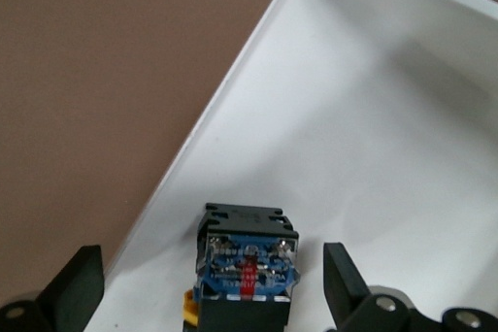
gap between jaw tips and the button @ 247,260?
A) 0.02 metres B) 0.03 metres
B)
